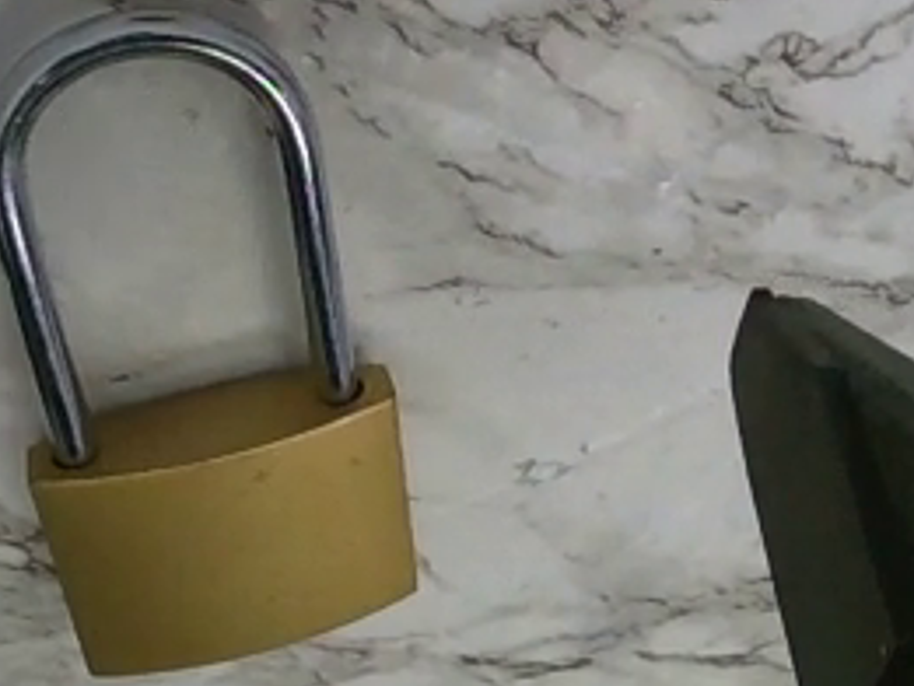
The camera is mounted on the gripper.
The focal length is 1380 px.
Input: If the left and right halves of the photo were swapped, would the brass padlock end up in the left half?
Output: no
Input: Pulling the brass padlock toward the side edge of the photo it's farthest from: left or right?
Output: right
